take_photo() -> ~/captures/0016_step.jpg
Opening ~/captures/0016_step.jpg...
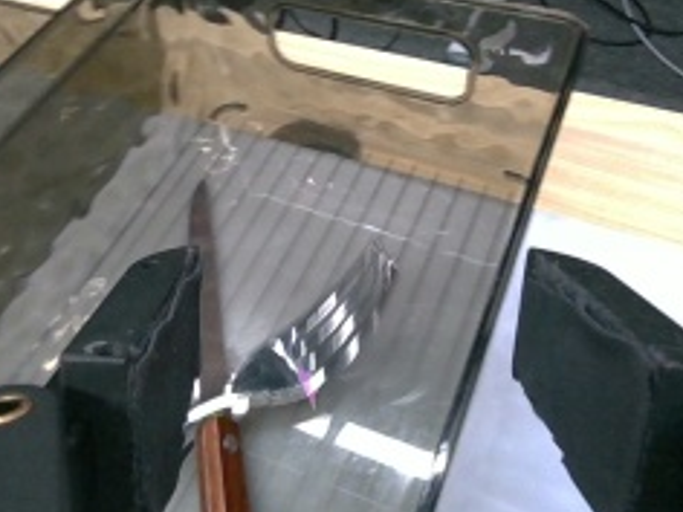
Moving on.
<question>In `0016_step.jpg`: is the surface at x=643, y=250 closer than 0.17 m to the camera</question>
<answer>No.</answer>
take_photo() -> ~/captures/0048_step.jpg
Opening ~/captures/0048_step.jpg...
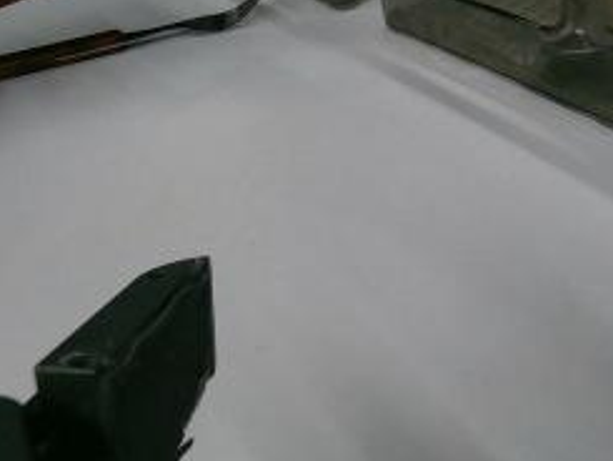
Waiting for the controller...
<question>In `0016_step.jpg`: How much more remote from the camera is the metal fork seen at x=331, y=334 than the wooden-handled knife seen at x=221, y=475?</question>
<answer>0.04 m.</answer>
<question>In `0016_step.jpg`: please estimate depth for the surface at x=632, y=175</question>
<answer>0.27 m.</answer>
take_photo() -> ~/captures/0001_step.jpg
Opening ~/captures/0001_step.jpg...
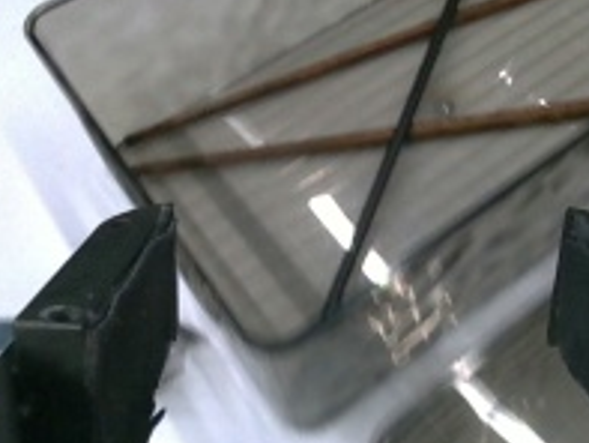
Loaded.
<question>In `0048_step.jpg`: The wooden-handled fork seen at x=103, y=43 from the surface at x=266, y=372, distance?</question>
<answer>0.27 m.</answer>
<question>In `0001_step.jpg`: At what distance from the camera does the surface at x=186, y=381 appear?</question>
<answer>0.23 m.</answer>
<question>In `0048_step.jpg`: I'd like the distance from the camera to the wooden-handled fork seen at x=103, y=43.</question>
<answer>0.35 m.</answer>
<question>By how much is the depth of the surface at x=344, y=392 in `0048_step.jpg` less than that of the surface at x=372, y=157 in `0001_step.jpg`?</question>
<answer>0.10 m.</answer>
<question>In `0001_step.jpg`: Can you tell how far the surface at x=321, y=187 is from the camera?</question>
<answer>0.26 m.</answer>
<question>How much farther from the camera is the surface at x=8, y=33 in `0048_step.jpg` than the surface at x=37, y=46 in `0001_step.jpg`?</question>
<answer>0.21 m.</answer>
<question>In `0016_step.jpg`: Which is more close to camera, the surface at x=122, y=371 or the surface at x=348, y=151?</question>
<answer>The surface at x=122, y=371.</answer>
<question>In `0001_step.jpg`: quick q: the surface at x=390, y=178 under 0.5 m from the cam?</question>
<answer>Yes.</answer>
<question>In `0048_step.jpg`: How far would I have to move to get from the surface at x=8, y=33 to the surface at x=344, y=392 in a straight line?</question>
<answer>0.39 m.</answer>
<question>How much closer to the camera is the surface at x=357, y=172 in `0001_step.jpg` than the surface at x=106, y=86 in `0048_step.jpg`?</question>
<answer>0.07 m.</answer>
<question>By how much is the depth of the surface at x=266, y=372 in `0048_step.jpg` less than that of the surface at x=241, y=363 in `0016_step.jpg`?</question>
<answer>0.04 m.</answer>
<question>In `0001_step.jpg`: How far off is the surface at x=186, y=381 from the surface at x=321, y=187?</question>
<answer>0.09 m.</answer>
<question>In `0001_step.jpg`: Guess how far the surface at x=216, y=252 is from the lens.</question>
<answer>0.25 m.</answer>
